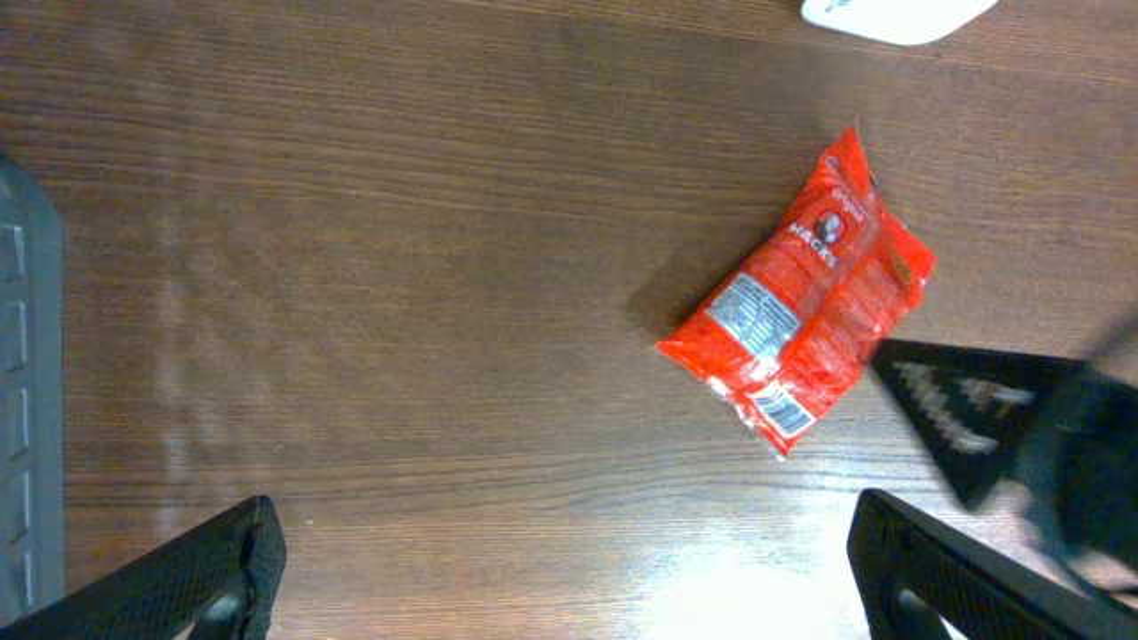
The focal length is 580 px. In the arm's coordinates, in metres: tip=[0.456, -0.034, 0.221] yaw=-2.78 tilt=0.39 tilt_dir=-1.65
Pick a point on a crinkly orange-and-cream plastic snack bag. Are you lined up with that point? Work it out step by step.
Crinkly orange-and-cream plastic snack bag: at (776, 340)
Where the gripper would land: (497, 340)
Error right in the image: about 0.147 m
Error up in the image: about 0.002 m
Image right, in the arm's axes = (cos(yaw), sin(yaw)) = (cos(-2.78), sin(-2.78)) = (-0.935, -0.354)
Image up, in the arm's axes = (-sin(yaw), cos(yaw)) = (0.354, -0.935)
Move = error right * image right + error up * image up = 0.147 * (-0.935, -0.354) + 0.002 * (0.354, -0.935) = (-0.137, -0.054) m
Target = tip + move = (0.456, -0.034) + (-0.137, -0.054) = (0.319, -0.088) m
Length of the move = sqrt((-0.137)^2 + (-0.054)^2) = 0.147 m
Lined up (within 0.02 m)? 0.147 >= 0.02, so no
